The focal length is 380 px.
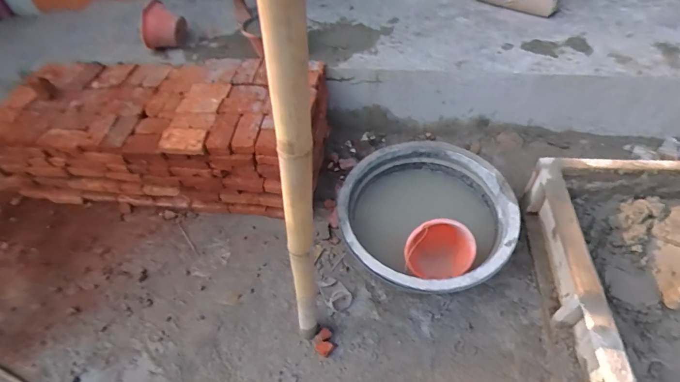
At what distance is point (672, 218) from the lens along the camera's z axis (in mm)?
1541

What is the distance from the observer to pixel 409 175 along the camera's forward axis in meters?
1.851

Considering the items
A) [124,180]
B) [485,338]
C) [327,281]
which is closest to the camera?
[485,338]

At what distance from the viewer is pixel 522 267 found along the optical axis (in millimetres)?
1637

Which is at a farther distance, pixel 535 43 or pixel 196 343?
pixel 535 43

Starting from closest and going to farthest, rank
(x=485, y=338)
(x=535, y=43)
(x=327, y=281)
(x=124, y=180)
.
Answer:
1. (x=485, y=338)
2. (x=327, y=281)
3. (x=124, y=180)
4. (x=535, y=43)

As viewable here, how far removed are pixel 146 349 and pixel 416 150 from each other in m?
1.471

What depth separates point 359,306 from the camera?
5.287ft

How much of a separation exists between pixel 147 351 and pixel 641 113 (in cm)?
258.3

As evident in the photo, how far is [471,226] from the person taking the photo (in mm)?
1775

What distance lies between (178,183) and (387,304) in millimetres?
1185

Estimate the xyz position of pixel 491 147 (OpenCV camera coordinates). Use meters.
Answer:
(0.869, -0.252, 2.163)

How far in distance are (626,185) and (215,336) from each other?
1813 mm

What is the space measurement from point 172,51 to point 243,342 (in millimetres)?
1985

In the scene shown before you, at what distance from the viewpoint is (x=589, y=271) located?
1.182 metres

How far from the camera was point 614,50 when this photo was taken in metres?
1.895

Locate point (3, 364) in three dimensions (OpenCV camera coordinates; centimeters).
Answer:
(-127.7, 66.0, 142.9)

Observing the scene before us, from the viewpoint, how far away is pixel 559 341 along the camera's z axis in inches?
53.21

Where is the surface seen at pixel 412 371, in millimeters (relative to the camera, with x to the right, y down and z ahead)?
(272, 680, 1417)

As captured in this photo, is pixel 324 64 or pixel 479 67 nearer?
pixel 479 67

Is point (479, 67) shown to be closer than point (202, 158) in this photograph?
No

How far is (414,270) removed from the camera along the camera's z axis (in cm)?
146.7

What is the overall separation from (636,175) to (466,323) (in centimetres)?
91.2
